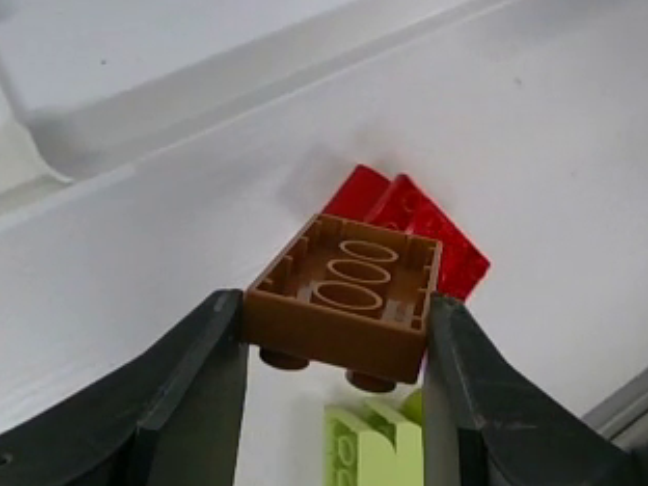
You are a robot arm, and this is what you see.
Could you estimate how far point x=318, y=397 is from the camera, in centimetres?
Estimated at 37.2 centimetres.
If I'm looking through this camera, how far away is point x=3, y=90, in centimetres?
The camera is 28.1 centimetres from point x=3, y=90.
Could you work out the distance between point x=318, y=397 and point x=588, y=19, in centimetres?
It's about 23.0 centimetres.
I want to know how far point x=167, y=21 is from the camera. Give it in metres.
Maybe 0.304 metres.
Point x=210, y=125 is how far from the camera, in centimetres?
That's 32.1 centimetres.
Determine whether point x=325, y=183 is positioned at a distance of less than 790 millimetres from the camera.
Yep
